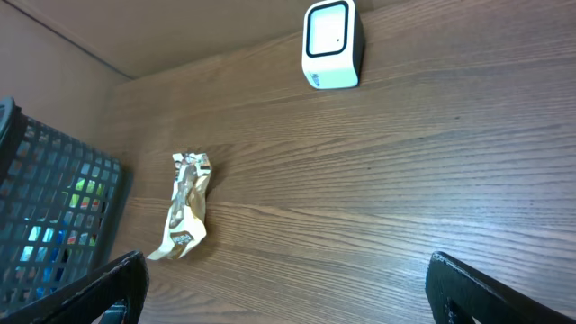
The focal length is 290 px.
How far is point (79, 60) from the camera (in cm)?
93.1
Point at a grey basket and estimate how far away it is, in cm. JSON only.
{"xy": [63, 184], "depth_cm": 59.3}
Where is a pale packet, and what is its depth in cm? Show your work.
Location: (184, 229)
Opposite edges: (173, 258), (199, 154)
Size in the image = √((199 - 173)² + (258 - 154)²) = 107 px
Physical size ≈ 20.3 cm
Depth = focal length × physical size / size in the image = 290 × 20.3 / 107 = 55.0 cm
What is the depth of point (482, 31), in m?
0.42
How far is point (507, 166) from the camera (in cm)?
34.5
